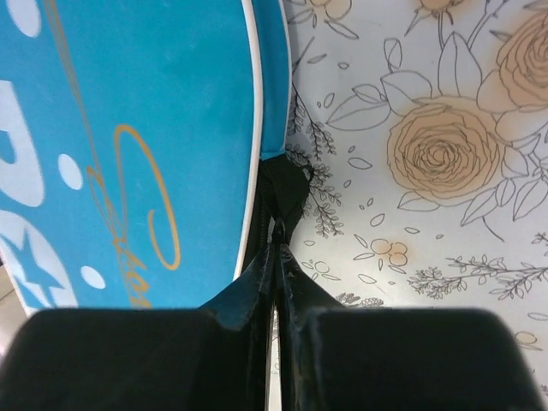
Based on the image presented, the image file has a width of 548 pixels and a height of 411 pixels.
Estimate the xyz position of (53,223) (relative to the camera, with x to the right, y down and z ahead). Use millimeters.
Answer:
(-134, 8, 199)

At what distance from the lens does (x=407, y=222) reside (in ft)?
0.471

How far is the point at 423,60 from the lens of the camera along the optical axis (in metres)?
0.111

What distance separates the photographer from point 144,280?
0.179 m

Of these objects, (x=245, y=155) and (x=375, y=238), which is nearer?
(x=245, y=155)

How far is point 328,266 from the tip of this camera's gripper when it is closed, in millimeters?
42

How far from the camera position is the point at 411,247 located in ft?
0.487

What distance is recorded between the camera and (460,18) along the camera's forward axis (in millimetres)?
101

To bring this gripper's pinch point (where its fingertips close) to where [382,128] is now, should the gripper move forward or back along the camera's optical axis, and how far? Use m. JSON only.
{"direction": "back", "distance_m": 0.021}

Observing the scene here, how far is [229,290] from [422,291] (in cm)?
10.6

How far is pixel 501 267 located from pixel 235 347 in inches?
5.17

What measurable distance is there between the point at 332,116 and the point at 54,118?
0.130 m

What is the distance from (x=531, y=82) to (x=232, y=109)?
9.5cm

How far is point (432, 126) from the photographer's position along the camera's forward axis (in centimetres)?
12.0

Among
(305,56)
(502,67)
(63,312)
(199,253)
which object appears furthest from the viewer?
(199,253)

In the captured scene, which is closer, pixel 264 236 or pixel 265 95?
pixel 265 95

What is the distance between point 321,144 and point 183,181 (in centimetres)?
6.0

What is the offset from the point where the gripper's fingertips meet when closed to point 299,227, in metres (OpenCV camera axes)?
(0.013, -0.010, 0.024)

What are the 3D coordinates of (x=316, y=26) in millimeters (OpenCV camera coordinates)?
(14, -66, 121)

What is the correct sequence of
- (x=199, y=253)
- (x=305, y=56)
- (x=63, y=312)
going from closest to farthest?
(x=63, y=312), (x=305, y=56), (x=199, y=253)

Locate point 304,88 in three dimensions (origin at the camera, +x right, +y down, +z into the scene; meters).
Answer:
(0.011, -0.049, 0.135)

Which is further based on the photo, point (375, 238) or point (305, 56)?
point (375, 238)

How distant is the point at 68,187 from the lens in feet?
0.579

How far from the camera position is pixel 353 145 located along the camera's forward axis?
0.138 meters

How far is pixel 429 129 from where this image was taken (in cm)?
12.1

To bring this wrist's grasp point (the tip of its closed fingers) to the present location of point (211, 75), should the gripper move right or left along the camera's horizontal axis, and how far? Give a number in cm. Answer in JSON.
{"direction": "left", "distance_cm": 2.1}

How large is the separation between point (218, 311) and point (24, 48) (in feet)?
0.499
